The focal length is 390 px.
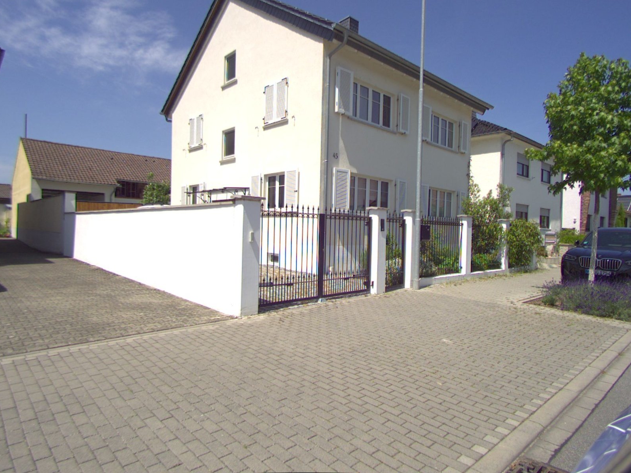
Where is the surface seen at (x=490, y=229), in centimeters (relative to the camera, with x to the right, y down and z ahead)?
(565, -22, 1275)

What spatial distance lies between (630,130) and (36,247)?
24561mm

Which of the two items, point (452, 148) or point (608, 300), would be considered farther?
point (452, 148)

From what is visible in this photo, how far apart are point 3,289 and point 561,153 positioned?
460 inches

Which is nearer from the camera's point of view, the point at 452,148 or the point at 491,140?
the point at 452,148

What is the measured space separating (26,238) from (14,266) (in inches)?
580

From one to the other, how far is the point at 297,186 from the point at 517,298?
6505mm

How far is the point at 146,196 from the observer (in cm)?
2288

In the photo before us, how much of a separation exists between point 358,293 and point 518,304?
3.18 metres

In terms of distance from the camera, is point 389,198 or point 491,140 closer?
point 389,198

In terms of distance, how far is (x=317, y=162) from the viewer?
1134 cm

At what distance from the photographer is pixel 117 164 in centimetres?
2778

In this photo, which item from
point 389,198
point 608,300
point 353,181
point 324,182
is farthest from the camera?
point 389,198

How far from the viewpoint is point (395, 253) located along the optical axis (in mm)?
11417

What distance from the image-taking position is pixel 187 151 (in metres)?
17.4

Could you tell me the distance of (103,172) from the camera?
25.6m

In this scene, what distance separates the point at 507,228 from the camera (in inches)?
527

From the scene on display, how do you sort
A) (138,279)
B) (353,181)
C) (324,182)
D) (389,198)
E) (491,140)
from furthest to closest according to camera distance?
(491,140), (389,198), (353,181), (324,182), (138,279)

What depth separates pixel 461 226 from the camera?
11442mm

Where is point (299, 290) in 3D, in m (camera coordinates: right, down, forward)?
(-0.35, 1.13, 8.52)

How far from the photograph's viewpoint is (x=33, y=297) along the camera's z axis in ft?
23.2

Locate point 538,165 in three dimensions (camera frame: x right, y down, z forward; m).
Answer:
(13.44, -4.11, 23.89)

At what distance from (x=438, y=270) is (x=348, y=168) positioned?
13.0 ft
